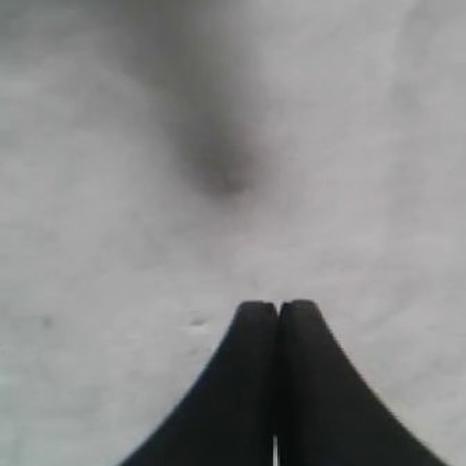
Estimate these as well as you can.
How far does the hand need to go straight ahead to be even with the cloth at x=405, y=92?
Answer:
0.8 inches.
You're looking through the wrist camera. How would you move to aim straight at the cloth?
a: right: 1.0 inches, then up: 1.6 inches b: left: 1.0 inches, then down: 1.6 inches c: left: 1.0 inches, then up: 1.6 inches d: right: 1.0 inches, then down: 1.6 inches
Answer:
a
